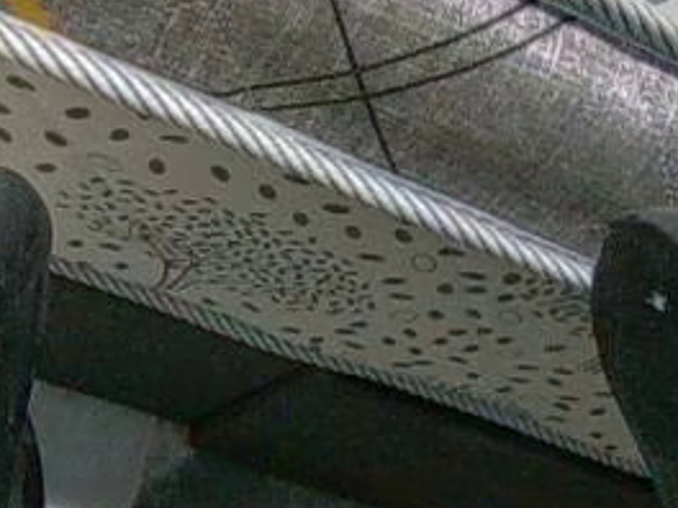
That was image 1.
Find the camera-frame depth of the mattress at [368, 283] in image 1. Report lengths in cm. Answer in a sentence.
From where the picture was taken, the mattress at [368, 283] in image 1 is about 33.6cm away.
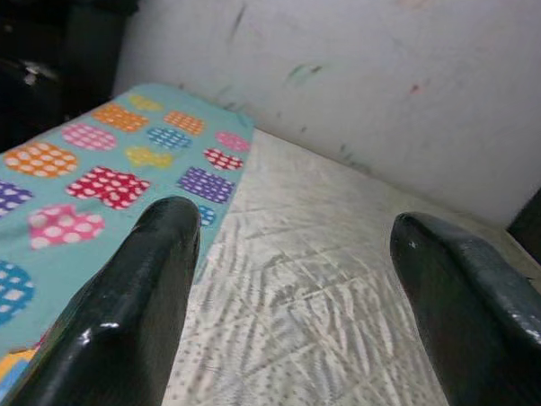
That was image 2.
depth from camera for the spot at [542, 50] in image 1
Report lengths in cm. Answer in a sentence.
Judging by eye, the spot at [542, 50] in image 1 is 25.9cm from the camera.
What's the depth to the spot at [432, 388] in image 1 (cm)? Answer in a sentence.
In camera coordinates, the spot at [432, 388] in image 1 has a depth of 41.8cm.
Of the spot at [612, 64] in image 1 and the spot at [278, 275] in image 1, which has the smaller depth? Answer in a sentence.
The nearer to the camera, of the spot at [612, 64] in image 1 and the spot at [278, 275] in image 1, is the spot at [612, 64] in image 1.
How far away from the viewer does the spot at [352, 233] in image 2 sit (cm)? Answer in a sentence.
From the lens, the spot at [352, 233] in image 2 is about 102.5cm away.
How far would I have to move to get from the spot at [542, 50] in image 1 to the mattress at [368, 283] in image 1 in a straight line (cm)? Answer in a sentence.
Measured point to point, the spot at [542, 50] in image 1 and the mattress at [368, 283] in image 1 are 10.6cm apart.
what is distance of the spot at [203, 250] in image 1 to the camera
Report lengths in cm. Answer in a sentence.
The photo places the spot at [203, 250] in image 1 at a depth of 33.4cm.
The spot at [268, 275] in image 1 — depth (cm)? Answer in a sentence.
The scene depth at the spot at [268, 275] in image 1 is 34.3cm.
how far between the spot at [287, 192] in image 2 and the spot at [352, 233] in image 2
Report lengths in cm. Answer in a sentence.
A straight line from the spot at [287, 192] in image 2 to the spot at [352, 233] in image 2 would be 22.3cm long.
